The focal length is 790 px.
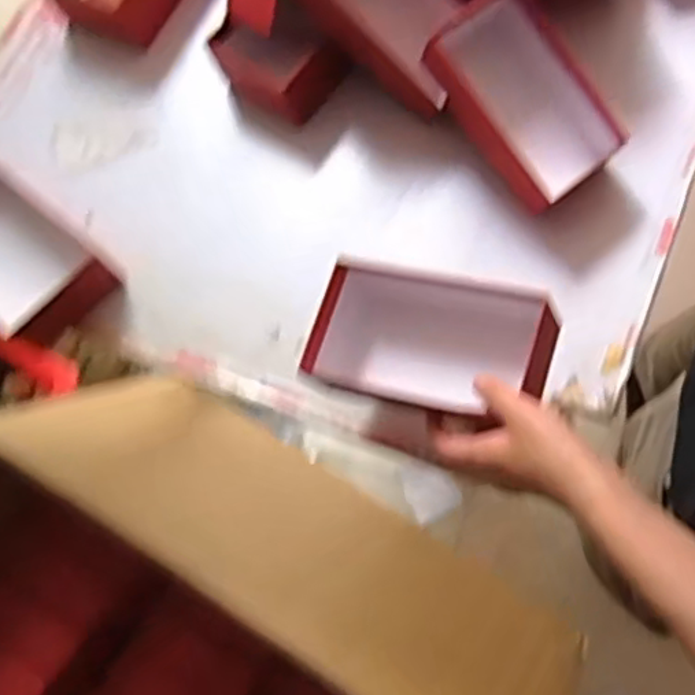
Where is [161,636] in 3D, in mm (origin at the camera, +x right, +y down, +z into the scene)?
(-220, 368, 1082)

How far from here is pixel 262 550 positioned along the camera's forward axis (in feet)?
2.97

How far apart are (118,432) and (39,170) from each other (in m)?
0.33

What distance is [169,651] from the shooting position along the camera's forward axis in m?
1.07

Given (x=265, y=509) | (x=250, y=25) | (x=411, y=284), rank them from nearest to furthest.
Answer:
(x=411, y=284) < (x=250, y=25) < (x=265, y=509)

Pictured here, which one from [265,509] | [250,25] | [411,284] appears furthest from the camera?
[265,509]

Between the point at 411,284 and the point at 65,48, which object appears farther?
the point at 65,48

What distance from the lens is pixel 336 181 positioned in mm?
709

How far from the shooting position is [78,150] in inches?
30.36

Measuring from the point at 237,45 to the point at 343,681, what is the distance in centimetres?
57.3

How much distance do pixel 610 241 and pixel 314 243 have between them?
10.02 inches

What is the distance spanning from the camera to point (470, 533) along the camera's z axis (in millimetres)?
1290

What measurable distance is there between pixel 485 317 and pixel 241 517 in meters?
0.49

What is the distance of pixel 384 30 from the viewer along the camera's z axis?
664 mm

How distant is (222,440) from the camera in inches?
41.25

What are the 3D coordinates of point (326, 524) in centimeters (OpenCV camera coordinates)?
(-1.5, 21.8, 100.3)

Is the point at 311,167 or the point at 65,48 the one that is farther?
the point at 65,48

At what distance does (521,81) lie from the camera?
673 millimetres

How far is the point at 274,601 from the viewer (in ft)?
2.72

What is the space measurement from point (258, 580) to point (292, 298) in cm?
32.7

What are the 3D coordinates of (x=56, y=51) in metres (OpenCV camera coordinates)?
(-0.251, -0.270, 0.803)

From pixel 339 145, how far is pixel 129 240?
192 mm
